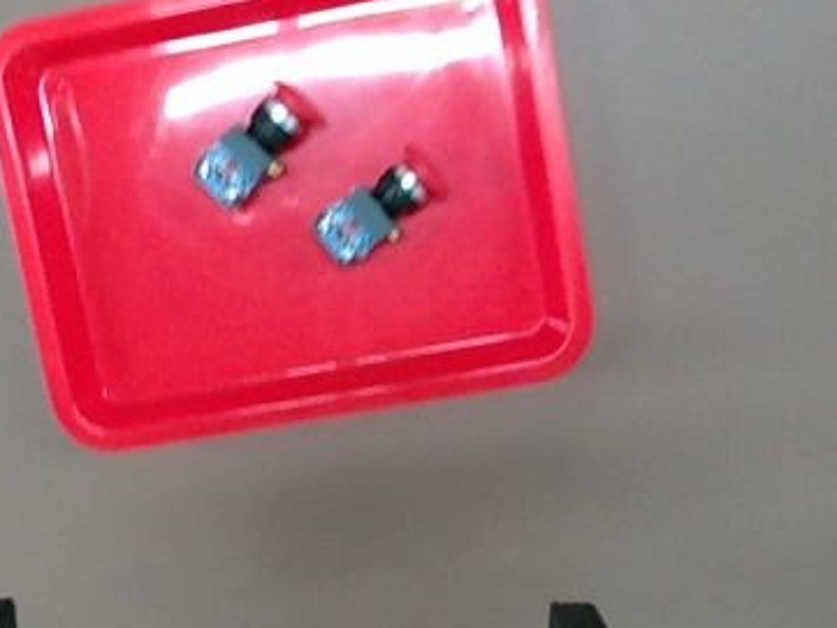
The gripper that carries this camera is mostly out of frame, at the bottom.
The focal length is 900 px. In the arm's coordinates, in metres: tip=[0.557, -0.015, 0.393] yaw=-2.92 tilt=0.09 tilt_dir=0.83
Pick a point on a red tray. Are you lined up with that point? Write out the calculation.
Red tray: pixel (193, 318)
Where the gripper would land: (375, 290)
Error right in the picture ≈ -0.116 m
Error up in the picture ≈ -0.017 m
Picture right, in the arm's axes = (cos(yaw), sin(yaw)) = (cos(-2.92), sin(-2.92)) = (-0.976, -0.220)
Picture up, in the arm's axes = (-sin(yaw), cos(yaw)) = (0.220, -0.976)
Move = error right × picture right + error up × picture up = -0.116 × (-0.976, -0.220) + (-0.017) × (0.220, -0.976) = (0.109, 0.042) m
Target = tip + move = (0.557, -0.015) + (0.109, 0.042) = (0.666, 0.027) m
Distance to move = √(0.109² + 0.042²) = 0.117 m
Lined up (within 0.02 m)? 0.117 ≥ 0.02, so no
